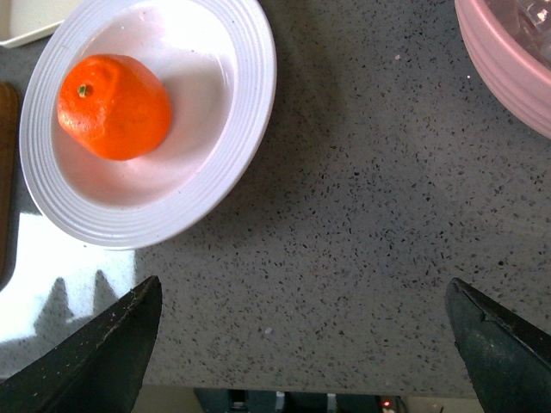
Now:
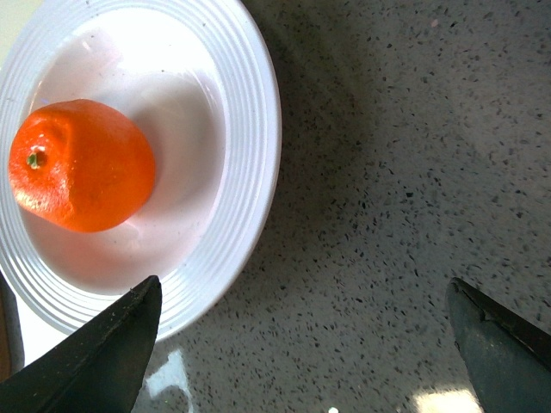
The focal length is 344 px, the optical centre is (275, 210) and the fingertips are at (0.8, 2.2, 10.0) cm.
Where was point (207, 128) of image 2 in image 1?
[217, 100]
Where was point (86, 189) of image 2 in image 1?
[118, 120]
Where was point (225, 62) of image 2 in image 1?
[242, 51]
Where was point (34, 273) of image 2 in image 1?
[52, 183]
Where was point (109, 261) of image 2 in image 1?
[116, 187]
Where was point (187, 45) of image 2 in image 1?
[217, 34]
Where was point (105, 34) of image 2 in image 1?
[156, 13]
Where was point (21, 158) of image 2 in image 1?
[72, 87]
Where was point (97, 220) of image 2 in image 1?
[119, 147]
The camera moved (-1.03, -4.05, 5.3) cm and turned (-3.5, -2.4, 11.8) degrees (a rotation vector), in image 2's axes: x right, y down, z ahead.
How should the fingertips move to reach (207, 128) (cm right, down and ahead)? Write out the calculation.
In image 1: (217, 100)
Lens distortion: small
Without the rotation = (217, 100) rotated by (3.5, 2.4, -11.8) degrees = (207, 90)
Shift in y = 90 - 128 = -38 px
Pixels from centre = 90 - 210 = -120 px
Depth = (focal length * move down - pixels from centre * move ahead) / shift = (344 * (-4.05) - (-120) * 5.3) / (-38) = (-1393.2 - (-636)) / (-38) = -757.2 / (-38) = 19.9 cm
Right of the camera = (x - centre x) * depth / focal length = (207 - 275) * 19.9 / 344 = -3.9 cm
Down from the camera = (y - centre y) * depth / focal length = (128 - 210) * 19.9 / 344 = -4.7 cm
From the fingertips = (right, down, depth) - fingertips = (-3.9, -4.7, 19.9) - (0.8, 2.2, 10.0) = (-4.7, -6.9, 9.9) cm
Between the fingers? no
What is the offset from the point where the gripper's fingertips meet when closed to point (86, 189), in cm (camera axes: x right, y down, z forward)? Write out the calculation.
In image 1: (118, 120)
Lens distortion: small
Without the rotation = (118, 120) rotated by (3.5, 2.4, -11.8) degrees = (116, 132)
Shift in y = 132 - 189 = -57 px
Pixels from centre = 132 - 210 = -78 px
Depth = (focal length * move down - pixels from centre * move ahead) / shift = (344 * (-4.05) - (-78) * 5.3) / (-57) = (-1393.2 - (-413.4)) / (-57) = -979.8 / (-57) = 17.2 cm
Right of the camera = (x - centre x) * depth / focal length = (86 - 275) * 17.2 / 344 = -9.4 cm
Down from the camera = (y - centre y) * depth / focal length = (189 - 210) * 17.2 / 344 = -1.1 cm
From the fingertips = (right, down, depth) - fingertips = (-9.4, -1.1, 17.2) - (0.8, 2.2, 10.0) = (-10.2, -3.3, 7.2) cm
Between the fingers? no
